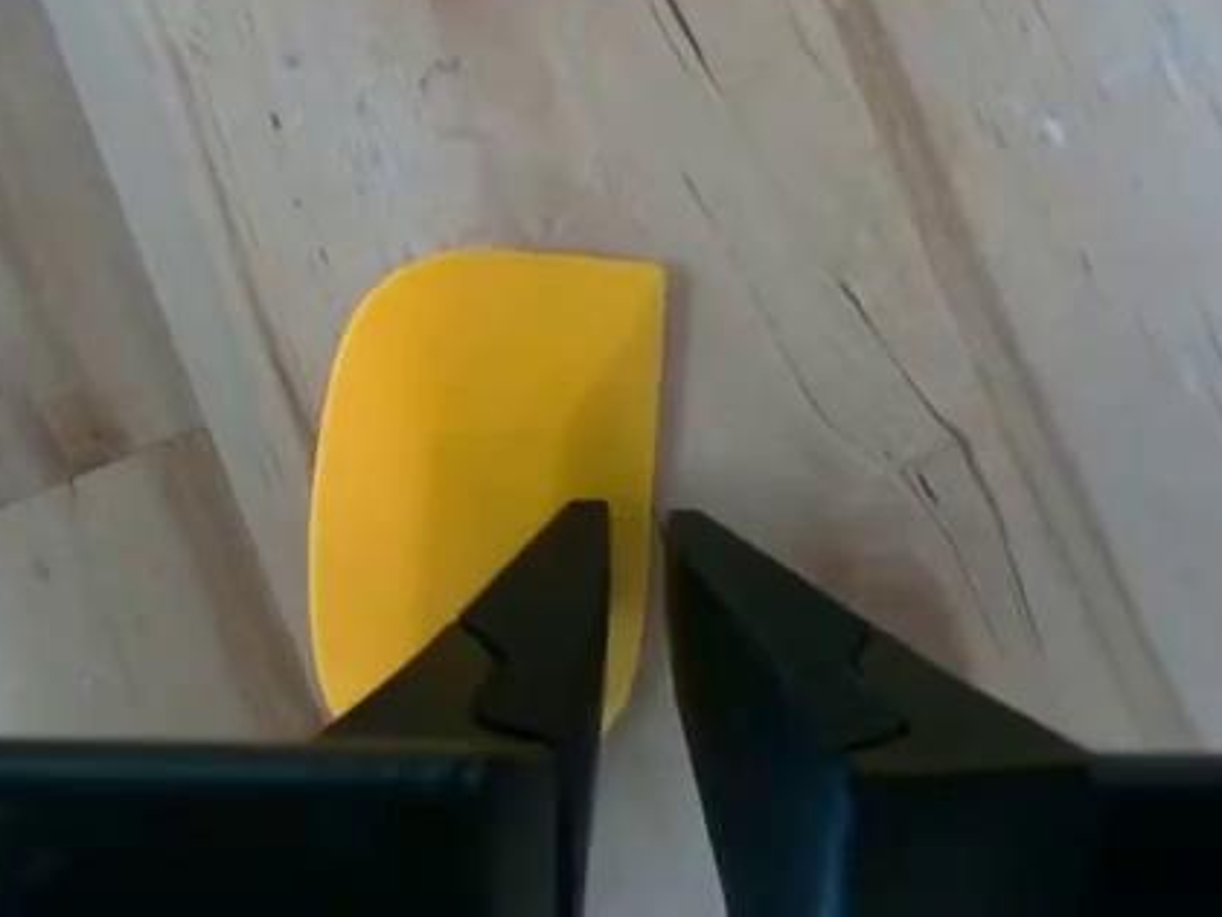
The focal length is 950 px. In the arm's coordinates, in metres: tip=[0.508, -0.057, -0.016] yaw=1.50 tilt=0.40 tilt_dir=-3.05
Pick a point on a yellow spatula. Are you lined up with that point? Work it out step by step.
Yellow spatula: pixel (475, 464)
Where the gripper would land: (632, 566)
Offset right in the image ≈ -0.017 m
Offset up in the image ≈ 0.012 m
Image right, in the arm's axes = (cos(yaw), sin(yaw)) = (cos(1.50), sin(1.50)) = (0.071, 0.997)
Image up, in the arm's axes = (-sin(yaw), cos(yaw)) = (-0.997, 0.071)
Move = offset right × image right + offset up × image up = -0.017 × (0.071, 0.997) + 0.012 × (-0.997, 0.071) = (-0.013, -0.016) m
Target = tip + move = (0.508, -0.057) + (-0.013, -0.016) = (0.495, -0.073) m
Length of the move = √((-0.013)² + (-0.016)²) = 0.021 m
Lined up (within 0.02 m)? 0.021 ≥ 0.02, so no
